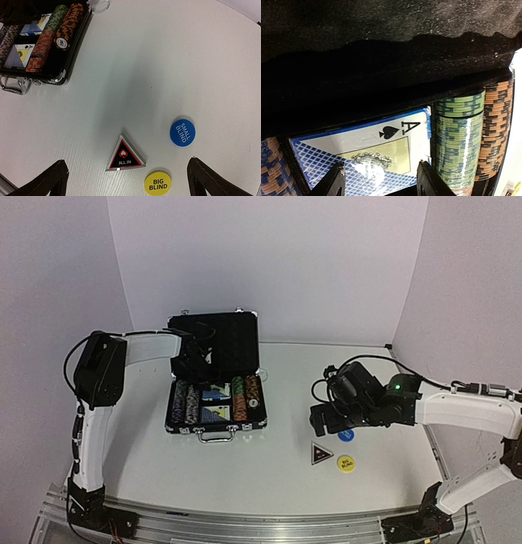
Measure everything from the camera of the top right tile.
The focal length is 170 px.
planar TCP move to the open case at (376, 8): Left: 0.002 m / up: 0.088 m.
